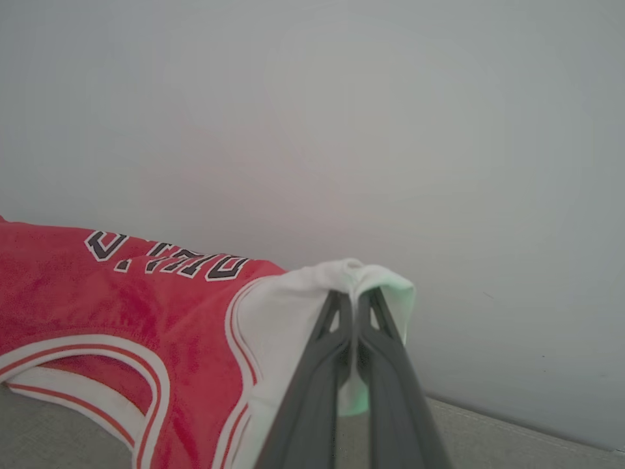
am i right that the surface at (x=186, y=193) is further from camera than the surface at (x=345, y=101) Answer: yes
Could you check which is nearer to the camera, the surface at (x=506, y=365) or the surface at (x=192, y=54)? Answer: the surface at (x=192, y=54)
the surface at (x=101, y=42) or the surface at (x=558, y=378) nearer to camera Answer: That's the surface at (x=101, y=42).
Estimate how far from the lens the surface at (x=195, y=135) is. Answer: The surface at (x=195, y=135) sits about 297 mm away.
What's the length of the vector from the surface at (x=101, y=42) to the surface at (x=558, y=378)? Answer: Best guess: 578 mm.
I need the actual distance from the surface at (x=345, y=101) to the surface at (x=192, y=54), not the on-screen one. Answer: I get 124 mm.
